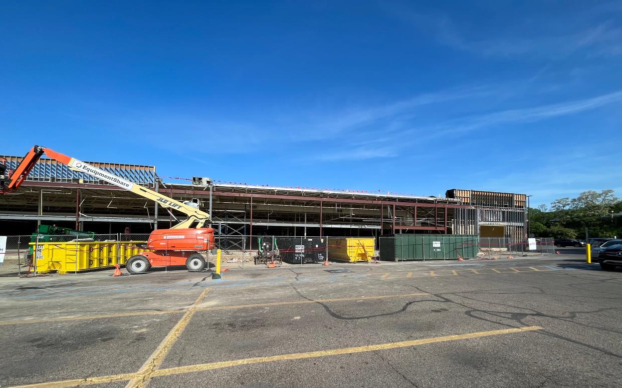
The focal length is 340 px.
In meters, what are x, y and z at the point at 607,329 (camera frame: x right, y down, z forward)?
(5.21, 2.37, 6.00)

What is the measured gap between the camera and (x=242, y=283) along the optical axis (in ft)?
40.6

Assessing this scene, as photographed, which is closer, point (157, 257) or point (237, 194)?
point (157, 257)

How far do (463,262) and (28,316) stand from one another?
24180 mm

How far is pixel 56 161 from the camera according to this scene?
27.4 m

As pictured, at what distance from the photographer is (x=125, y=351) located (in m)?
5.04

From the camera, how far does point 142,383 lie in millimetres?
3947

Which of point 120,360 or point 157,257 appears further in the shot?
point 157,257

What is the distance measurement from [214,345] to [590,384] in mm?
4832

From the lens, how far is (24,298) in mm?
9594

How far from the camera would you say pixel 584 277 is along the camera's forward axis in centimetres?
1352

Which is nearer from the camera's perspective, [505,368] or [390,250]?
[505,368]

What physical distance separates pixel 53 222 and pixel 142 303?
110 ft

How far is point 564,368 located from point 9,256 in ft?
103

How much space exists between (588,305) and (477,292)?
95.9 inches

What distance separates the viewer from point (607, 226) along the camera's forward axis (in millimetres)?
63406

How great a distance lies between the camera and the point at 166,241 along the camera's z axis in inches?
661

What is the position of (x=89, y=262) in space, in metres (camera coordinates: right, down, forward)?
(-11.15, 3.43, 17.22)

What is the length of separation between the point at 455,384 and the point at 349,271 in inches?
531

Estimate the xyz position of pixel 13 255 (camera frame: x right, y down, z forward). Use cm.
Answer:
(-2117, 435, 2433)

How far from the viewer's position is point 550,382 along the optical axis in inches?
153

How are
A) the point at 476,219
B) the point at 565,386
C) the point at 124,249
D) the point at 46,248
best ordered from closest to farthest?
1. the point at 565,386
2. the point at 46,248
3. the point at 124,249
4. the point at 476,219

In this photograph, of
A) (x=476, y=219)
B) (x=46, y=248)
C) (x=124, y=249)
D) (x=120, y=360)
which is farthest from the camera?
(x=476, y=219)
